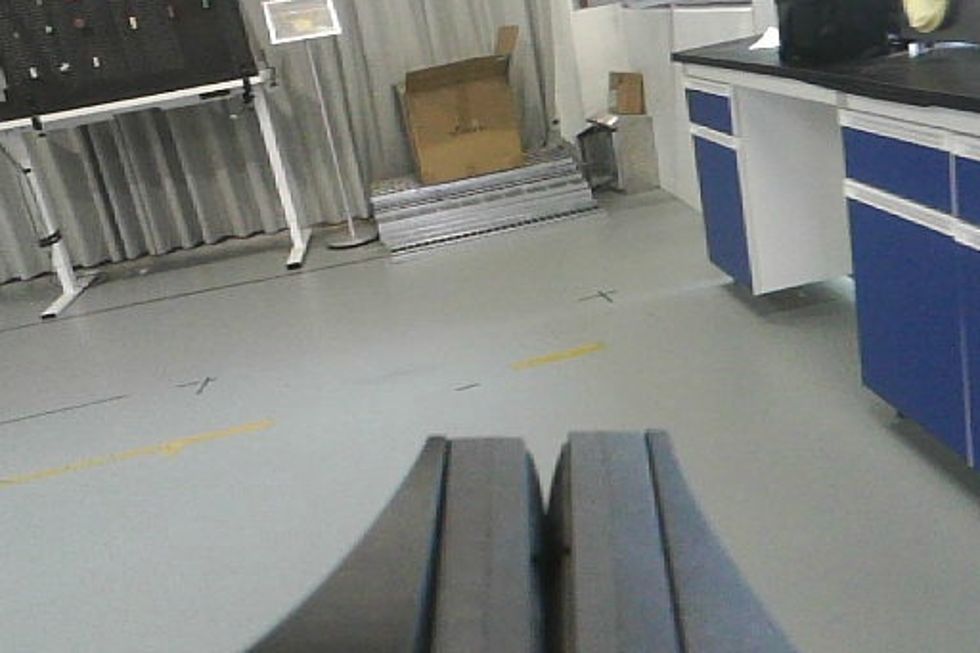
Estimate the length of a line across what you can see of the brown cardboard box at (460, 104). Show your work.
Actual span ≈ 50.0 cm
Edge pixels: (406, 107), (515, 103)
Span in pixels = √((515 - 406)² + (107 - 103)²) = 109 px
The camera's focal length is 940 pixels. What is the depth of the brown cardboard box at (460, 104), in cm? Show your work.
Depth = focal length × actual span / span in pixels = 940 × 50.0 / 109 = 431.2 cm
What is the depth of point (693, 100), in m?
2.834
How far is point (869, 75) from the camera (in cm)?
176.1
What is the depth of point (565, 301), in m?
3.164
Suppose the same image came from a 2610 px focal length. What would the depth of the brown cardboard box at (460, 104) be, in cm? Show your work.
Depth = focal length × actual span / span in pixels = 2610 × 50.0 / 109 = 1197.2 cm
